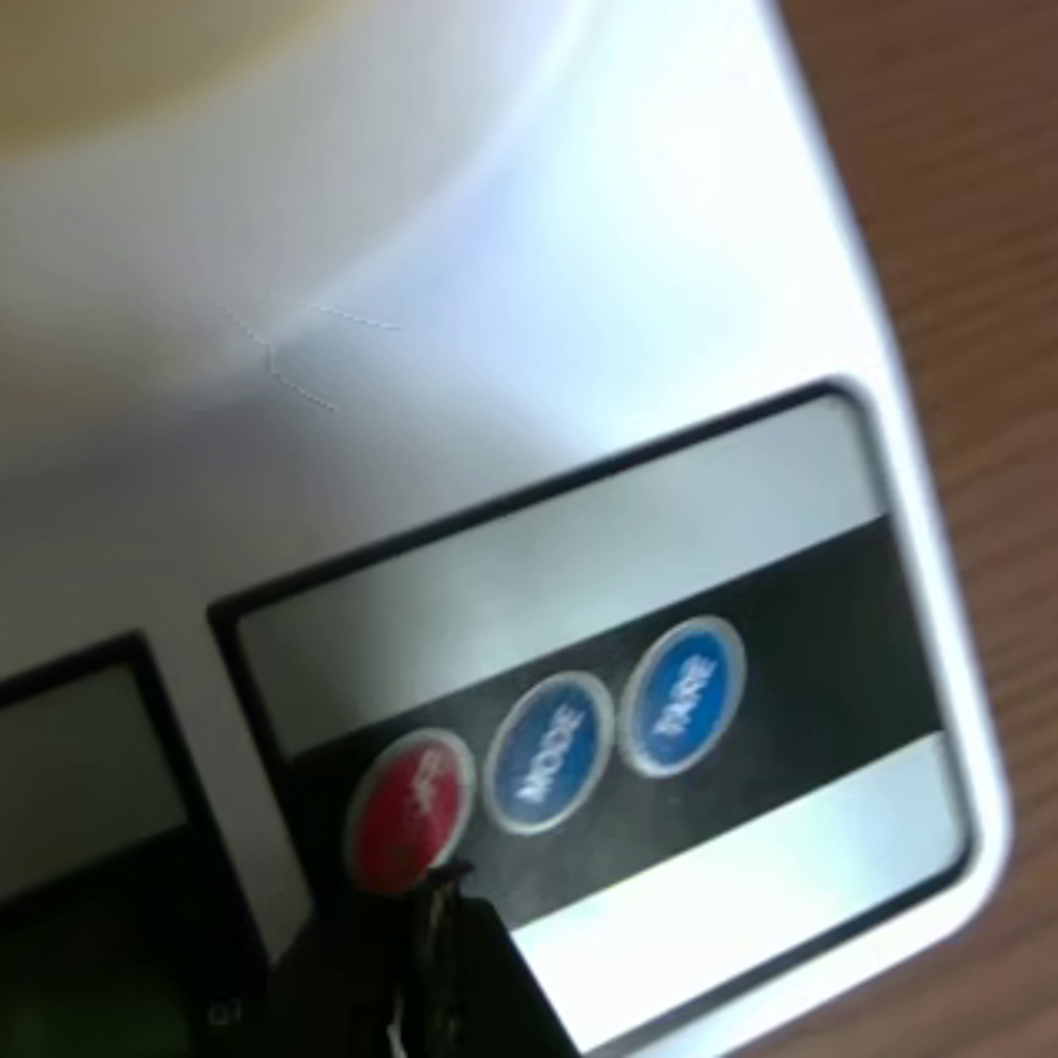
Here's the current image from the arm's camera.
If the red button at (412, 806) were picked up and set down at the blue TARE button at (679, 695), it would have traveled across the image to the right.
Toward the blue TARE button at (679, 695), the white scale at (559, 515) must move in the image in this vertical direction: down.
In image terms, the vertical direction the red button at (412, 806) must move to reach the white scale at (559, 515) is up.
